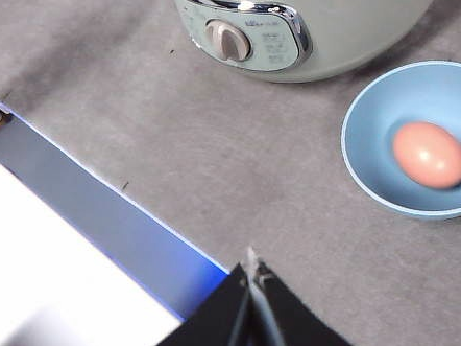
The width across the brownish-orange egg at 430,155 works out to 5.8 cm.
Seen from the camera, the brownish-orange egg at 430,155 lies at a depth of 34.1 cm.
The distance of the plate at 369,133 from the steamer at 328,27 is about 8.6 cm.
